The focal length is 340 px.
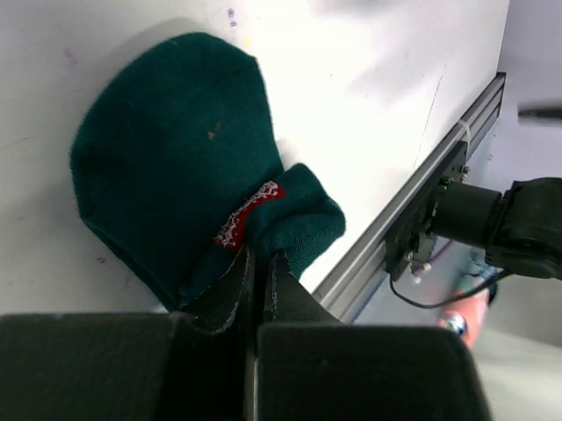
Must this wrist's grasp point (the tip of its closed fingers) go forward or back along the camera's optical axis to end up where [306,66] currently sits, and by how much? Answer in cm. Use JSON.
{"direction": "forward", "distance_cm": 2.3}

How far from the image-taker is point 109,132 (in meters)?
0.106

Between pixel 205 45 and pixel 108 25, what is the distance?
0.032 meters

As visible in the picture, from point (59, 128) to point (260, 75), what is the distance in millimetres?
78

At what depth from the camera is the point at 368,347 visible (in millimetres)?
32

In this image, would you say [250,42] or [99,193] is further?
[250,42]

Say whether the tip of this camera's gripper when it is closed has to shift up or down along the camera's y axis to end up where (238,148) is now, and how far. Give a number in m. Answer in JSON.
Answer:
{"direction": "up", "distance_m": 0.044}

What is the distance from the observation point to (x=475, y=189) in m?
0.355

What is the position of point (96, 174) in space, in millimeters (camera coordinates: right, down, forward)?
(-57, -12, 107)

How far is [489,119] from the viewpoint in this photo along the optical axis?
52.4cm

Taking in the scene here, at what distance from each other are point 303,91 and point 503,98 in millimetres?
518

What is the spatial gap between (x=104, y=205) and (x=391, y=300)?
1.113 ft

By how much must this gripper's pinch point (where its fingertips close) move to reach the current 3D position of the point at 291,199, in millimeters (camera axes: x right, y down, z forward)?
(11, -23, 2)

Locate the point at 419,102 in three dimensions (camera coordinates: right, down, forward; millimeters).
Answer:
(122, -96, 297)

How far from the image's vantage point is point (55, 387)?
0.097 ft

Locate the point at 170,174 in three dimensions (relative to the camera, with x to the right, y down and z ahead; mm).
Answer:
(-40, -14, 125)

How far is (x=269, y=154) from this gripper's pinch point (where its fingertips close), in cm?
4.5

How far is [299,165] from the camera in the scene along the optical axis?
161 mm

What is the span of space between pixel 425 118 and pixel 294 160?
194 mm

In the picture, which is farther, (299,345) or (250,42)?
(250,42)

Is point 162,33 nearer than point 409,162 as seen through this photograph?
Yes

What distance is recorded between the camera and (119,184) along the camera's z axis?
113 mm

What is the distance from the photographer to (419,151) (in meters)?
0.333

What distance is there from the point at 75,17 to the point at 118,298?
94 millimetres

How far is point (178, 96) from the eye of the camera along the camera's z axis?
0.119 metres

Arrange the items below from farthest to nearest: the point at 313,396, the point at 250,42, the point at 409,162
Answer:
the point at 409,162 > the point at 250,42 > the point at 313,396

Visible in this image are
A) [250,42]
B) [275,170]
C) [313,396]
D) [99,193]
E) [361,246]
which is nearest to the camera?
[313,396]
